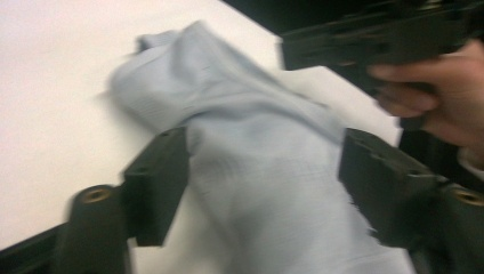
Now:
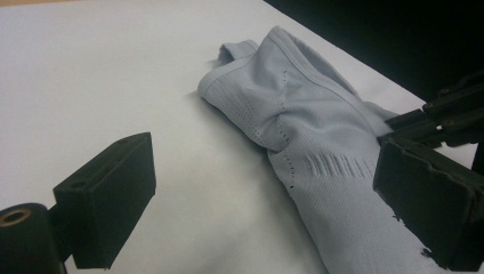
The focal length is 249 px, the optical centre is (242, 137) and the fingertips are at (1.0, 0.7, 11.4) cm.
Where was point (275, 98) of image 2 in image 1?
[188, 96]
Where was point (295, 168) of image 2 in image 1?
[207, 172]
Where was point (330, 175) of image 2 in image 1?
[241, 178]
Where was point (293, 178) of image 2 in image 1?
[206, 184]
